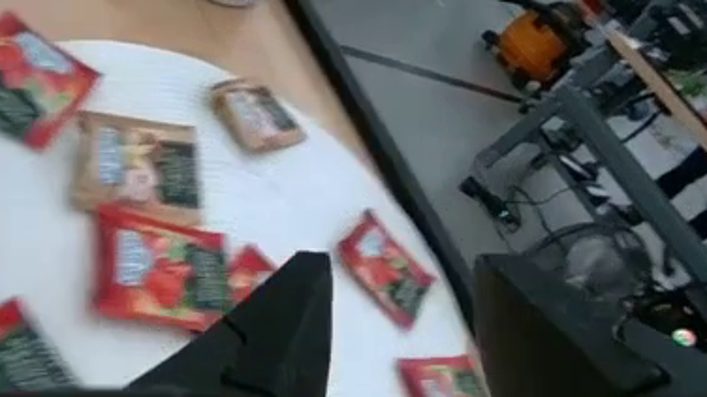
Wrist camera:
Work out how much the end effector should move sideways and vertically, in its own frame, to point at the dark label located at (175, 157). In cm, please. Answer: left: 11.3 cm, then down: 7.1 cm
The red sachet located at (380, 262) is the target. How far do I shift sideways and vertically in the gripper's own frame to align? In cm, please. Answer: right: 1.5 cm, then down: 16.2 cm
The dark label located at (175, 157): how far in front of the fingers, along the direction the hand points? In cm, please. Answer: 24.8 cm
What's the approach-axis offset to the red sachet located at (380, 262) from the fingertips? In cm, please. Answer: 28.2 cm
